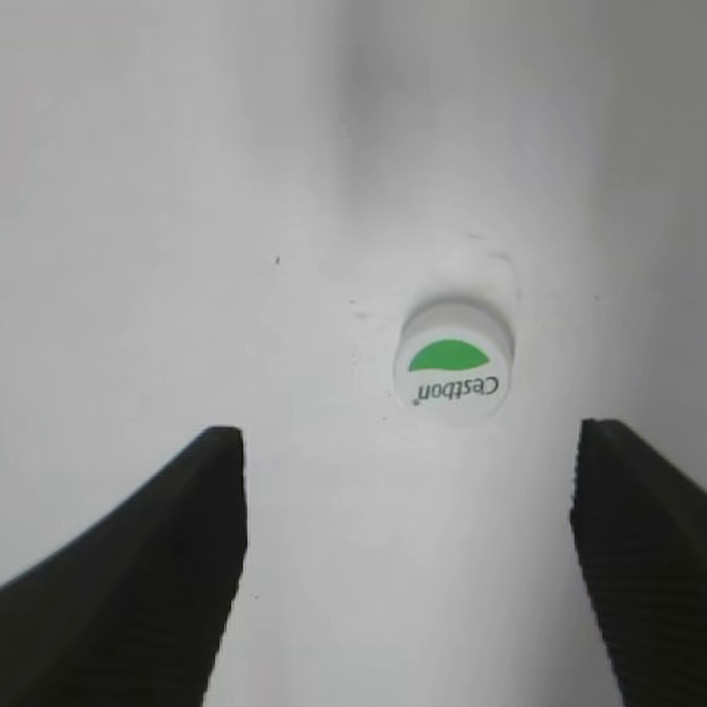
Estimate the distance from the camera to the white cap near 455,346. Roughly is fine. Say it as you would aloud. Answer: seven inches
Give me the width of the white cap near 455,346, please. Roughly is fine. Say it as you would aloud. Answer: one inch
